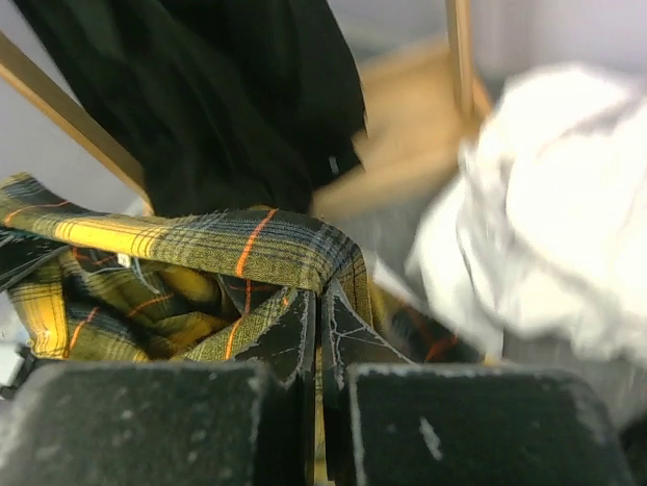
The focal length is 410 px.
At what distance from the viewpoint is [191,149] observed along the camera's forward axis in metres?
0.539

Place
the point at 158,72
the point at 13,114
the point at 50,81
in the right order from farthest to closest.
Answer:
the point at 13,114 > the point at 50,81 > the point at 158,72

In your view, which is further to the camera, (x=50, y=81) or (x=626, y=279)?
(x=50, y=81)

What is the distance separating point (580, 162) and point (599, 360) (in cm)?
20.9

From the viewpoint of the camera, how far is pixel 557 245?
39.4 centimetres

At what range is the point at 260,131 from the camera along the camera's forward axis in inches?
17.00

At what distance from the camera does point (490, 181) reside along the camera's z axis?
0.468m

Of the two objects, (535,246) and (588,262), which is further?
(535,246)

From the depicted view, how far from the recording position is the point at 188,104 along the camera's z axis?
437mm

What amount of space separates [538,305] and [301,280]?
38.3cm

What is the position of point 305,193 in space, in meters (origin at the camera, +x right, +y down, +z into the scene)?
(-0.024, -0.066, 0.537)

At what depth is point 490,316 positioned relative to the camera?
449 mm

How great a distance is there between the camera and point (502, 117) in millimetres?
447

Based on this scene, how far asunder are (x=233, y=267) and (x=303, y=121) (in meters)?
0.327

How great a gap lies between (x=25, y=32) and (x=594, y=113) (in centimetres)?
76.6

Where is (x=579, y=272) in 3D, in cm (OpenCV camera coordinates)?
(24.0, 2.7, 37.6)

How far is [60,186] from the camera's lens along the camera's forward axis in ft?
2.374

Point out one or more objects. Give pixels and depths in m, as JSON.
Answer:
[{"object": "shirt", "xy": [222, 249], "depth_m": 0.135}]
